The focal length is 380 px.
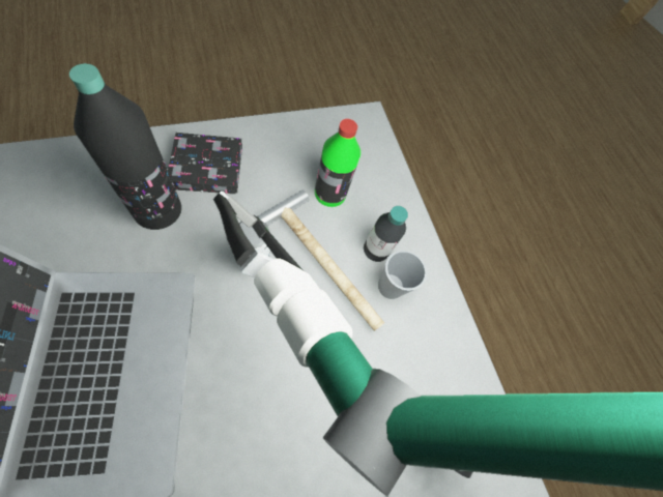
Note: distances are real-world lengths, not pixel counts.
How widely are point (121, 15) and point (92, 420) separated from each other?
2090 millimetres

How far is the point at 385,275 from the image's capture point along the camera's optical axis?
0.636 m

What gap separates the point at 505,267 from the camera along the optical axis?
1633 mm

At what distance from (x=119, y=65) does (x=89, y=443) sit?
1795mm

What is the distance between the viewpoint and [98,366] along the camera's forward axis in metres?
0.578

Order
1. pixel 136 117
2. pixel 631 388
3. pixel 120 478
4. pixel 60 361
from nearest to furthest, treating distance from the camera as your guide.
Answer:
1. pixel 136 117
2. pixel 120 478
3. pixel 60 361
4. pixel 631 388

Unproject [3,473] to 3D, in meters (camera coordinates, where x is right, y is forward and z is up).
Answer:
(-0.443, 0.509, -0.304)

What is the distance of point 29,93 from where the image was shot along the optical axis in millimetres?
1631

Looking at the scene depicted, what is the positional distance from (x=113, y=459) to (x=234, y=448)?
166 millimetres

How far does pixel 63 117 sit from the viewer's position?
63.32 inches

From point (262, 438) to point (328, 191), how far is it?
437mm

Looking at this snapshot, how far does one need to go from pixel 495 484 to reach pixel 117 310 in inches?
26.50

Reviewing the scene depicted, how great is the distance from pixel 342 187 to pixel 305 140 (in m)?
0.190

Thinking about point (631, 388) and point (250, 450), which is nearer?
point (250, 450)

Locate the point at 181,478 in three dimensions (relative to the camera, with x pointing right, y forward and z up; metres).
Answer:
(-0.217, 0.546, -0.334)

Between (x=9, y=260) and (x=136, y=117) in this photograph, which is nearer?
(x=136, y=117)

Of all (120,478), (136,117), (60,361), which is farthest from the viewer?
(60,361)

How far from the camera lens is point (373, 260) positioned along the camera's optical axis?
0.730 m

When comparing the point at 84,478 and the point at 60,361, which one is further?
the point at 60,361

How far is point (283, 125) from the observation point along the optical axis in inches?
32.91

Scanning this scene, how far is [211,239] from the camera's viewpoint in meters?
0.702

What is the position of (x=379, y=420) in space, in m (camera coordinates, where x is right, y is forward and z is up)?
(0.029, 0.230, -0.105)

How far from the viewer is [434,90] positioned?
2.015m
